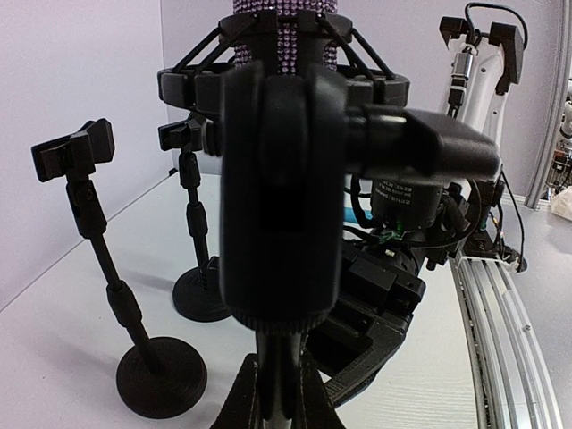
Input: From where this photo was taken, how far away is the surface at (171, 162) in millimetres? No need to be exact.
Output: Approximately 882 mm.
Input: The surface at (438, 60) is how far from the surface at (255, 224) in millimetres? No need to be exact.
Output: Best guess: 741 mm.
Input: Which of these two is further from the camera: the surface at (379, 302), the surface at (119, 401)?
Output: The surface at (119, 401), it's more distant.
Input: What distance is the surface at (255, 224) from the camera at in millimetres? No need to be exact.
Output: I'd say 49 mm.
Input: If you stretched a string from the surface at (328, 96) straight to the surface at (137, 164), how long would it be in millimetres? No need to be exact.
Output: 792 mm
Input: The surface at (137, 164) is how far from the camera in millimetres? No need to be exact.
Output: 734 mm.
